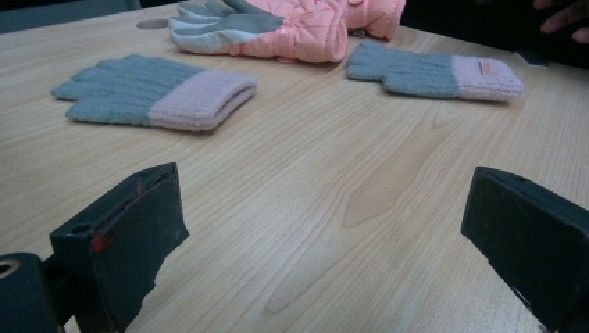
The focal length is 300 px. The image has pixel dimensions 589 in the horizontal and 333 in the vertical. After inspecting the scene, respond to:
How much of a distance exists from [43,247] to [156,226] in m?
0.108

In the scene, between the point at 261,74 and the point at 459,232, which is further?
the point at 261,74

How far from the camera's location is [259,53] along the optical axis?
1.037ft

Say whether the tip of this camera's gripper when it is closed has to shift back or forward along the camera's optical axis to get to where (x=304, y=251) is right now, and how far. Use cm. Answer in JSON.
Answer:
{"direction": "forward", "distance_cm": 3.3}

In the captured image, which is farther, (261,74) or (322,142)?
(261,74)

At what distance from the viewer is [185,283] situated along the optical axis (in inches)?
5.19

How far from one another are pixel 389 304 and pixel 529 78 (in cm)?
32.0

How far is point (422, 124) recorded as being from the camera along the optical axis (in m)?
0.239

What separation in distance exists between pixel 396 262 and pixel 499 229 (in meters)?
0.071

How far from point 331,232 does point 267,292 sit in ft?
0.147

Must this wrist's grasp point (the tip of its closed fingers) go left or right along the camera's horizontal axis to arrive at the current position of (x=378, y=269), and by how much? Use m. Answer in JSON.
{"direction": "right", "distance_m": 0.030}

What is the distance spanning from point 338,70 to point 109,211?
0.286 meters

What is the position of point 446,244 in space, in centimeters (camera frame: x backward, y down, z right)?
(-15.2, 4.0, 7.7)

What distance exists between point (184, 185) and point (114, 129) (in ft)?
0.285

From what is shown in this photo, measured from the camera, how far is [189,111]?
0.698ft

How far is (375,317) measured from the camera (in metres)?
0.124

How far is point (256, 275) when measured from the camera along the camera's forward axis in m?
0.136

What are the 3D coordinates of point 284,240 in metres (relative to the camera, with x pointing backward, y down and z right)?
(-0.151, 0.037, -0.005)

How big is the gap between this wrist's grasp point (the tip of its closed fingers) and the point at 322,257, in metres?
0.048

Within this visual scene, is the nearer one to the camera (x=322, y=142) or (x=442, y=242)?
(x=442, y=242)

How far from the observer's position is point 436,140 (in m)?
0.222

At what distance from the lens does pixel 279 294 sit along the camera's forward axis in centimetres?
13.0

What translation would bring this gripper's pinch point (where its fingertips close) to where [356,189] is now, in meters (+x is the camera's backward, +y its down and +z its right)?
(-0.067, 0.006, 0.027)

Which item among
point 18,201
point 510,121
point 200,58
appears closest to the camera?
point 18,201

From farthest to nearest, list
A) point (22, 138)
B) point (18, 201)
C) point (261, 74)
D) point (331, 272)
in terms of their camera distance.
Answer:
point (261, 74) > point (22, 138) > point (18, 201) > point (331, 272)

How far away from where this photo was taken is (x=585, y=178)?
0.196 metres

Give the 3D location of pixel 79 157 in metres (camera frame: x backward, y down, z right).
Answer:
(-0.194, -0.006, -0.139)
